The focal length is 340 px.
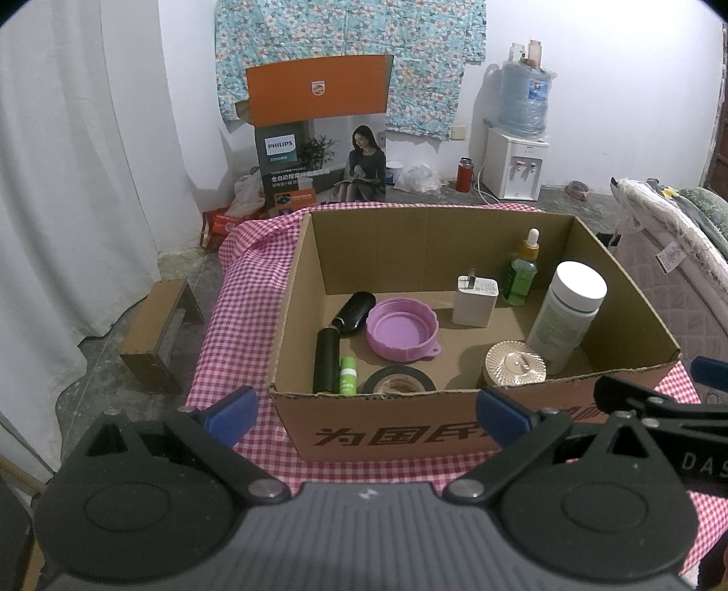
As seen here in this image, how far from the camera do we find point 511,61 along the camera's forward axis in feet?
4.032

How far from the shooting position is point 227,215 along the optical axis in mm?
1310

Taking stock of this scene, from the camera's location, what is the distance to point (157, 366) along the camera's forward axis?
0.784m

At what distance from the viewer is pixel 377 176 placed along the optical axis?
117.4 centimetres

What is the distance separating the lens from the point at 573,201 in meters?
1.681

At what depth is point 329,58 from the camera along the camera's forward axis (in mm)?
834

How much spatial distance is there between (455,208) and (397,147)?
5.140 ft

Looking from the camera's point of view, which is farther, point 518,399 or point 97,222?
point 97,222

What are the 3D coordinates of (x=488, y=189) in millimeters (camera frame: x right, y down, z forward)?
(685, -695, 1733)

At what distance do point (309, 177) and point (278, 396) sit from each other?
1.084 meters

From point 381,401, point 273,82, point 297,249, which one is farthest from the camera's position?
point 273,82

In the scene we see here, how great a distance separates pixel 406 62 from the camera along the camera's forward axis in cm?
135.9

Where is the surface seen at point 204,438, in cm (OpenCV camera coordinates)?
(-4.0, 3.1, 7.6)

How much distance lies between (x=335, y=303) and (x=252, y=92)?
87.5 cm

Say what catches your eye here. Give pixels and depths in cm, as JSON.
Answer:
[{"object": "red-and-white checked cloth", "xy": [240, 299], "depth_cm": 41.0}]

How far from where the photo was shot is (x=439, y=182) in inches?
66.20

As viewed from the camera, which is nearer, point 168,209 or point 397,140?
point 168,209

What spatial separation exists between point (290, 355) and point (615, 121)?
7.608ft
